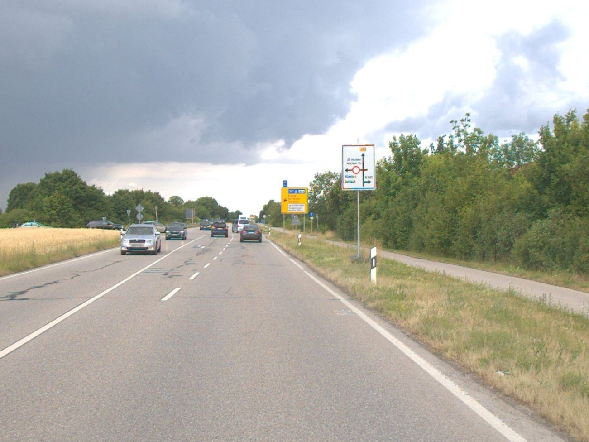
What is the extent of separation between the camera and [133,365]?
803cm

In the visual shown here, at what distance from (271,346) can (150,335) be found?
1.84 metres

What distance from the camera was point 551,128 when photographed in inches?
1161

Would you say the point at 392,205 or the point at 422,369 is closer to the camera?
the point at 422,369

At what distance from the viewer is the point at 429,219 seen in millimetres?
43284

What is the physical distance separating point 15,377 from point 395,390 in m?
3.71

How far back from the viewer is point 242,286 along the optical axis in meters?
18.1

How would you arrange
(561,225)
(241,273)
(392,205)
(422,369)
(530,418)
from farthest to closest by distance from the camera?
1. (392,205)
2. (561,225)
3. (241,273)
4. (422,369)
5. (530,418)

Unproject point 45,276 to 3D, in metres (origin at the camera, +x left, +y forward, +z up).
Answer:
(7.48, 21.68, -1.61)

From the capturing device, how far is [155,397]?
6.40 metres

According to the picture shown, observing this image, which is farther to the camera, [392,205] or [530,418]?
[392,205]

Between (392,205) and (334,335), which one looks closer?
(334,335)

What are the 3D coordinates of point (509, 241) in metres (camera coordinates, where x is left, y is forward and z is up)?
(-8.37, 28.91, -0.76)

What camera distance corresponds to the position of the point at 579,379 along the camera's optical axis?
6476 mm

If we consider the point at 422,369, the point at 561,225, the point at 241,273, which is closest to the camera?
the point at 422,369

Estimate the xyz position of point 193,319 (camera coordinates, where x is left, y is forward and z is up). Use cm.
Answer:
(161, 1166, -151)

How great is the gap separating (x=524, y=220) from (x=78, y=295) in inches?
740

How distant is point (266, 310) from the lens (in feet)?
42.8

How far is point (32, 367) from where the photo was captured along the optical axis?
7.74m

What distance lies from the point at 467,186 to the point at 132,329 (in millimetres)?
28591

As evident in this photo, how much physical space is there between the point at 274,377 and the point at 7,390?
100 inches

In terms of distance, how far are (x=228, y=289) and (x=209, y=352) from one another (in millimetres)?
8531

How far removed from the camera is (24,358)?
8.17 metres
